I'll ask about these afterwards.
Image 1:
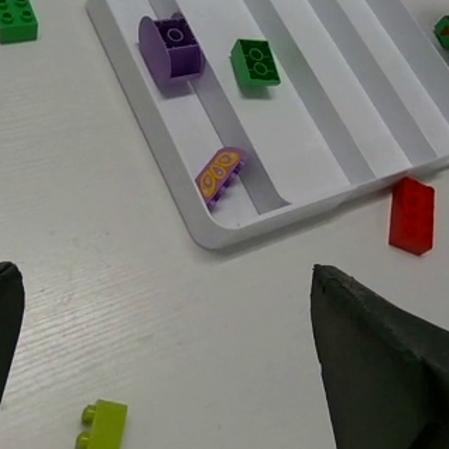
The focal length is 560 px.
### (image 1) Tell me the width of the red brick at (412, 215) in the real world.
around 3.7 centimeters

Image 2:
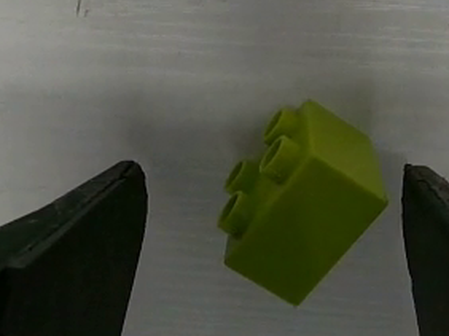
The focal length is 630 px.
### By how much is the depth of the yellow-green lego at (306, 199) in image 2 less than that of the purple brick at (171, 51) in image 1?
32.8 centimeters

